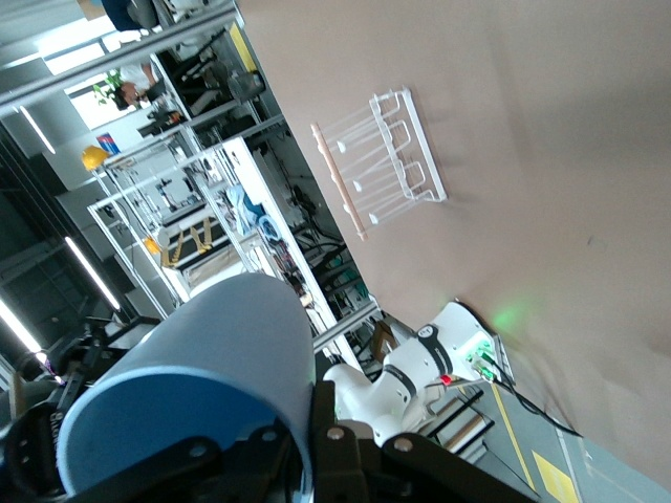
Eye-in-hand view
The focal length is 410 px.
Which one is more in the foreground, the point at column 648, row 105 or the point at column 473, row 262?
Going with the point at column 648, row 105.
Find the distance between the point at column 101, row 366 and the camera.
Maybe 33.4 cm.
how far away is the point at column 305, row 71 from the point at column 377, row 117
It's about 35.8 cm.
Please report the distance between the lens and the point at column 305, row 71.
I'd say 112.6 cm.
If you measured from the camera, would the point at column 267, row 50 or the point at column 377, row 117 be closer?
The point at column 377, row 117 sits closer.
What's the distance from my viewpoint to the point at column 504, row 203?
70.0 cm.
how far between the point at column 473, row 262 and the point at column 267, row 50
It's about 95.0 cm.
